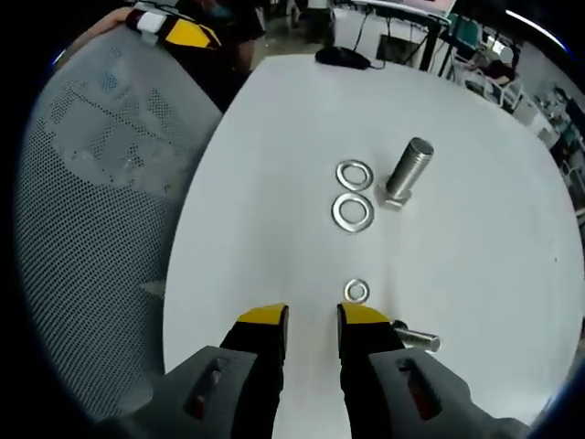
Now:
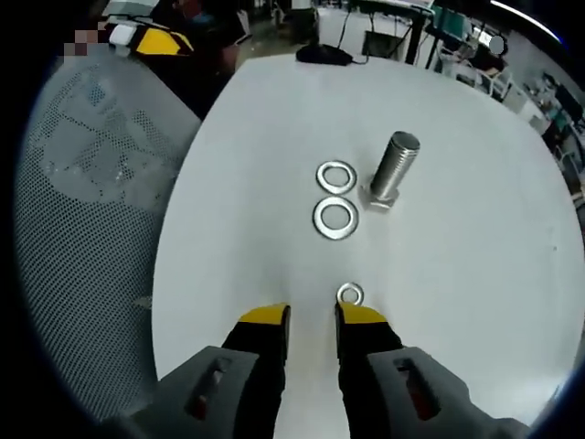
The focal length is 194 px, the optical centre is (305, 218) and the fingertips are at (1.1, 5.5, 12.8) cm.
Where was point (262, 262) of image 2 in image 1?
[279, 253]
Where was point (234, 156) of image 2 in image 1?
[256, 150]
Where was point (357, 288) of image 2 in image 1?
[363, 284]
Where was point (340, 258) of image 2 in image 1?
[354, 252]
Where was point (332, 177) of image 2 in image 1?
[350, 175]
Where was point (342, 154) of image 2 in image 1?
[359, 154]
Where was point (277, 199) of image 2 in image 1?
[297, 193]
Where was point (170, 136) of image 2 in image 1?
[190, 126]
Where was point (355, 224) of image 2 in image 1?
[370, 219]
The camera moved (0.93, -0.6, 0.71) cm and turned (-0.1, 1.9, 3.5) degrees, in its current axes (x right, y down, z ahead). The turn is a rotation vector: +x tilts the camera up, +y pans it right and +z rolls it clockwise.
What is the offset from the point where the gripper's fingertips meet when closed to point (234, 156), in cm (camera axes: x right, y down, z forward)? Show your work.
Same point in image 1: (256, 150)
Lens distortion: too large to triangulate
Estimated depth ~ 18.3 cm
Right of the camera ~ -7.4 cm
Down from the camera ~ -6.4 cm
From the fingertips = (right, down, depth) - fingertips = (-7.4, -6.4, 18.3) - (1.1, 5.5, 12.8) = (-8.5, -11.9, 5.5) cm
Would closing now pinch that exact spot? no
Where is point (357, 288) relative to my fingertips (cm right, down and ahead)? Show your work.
Same point in image 1: (363, 284)
Lens distortion: small
Corrected for the turn = (363, 284) rotated by (0.1, -1.9, -3.5) degrees = (360, 280)
Disparity in y = 280 - 288 = -8 px, too small to triangulate
Estimated depth ~ 12.8 cm
Right of the camera ~ 3.7 cm
Down from the camera ~ 4.9 cm
From the fingertips = (right, down, depth) - fingertips = (3.7, 4.9, 12.8) - (1.1, 5.5, 12.8) = (2.6, -0.6, 0.0) cm
Would closing now pinch that exact spot? maybe
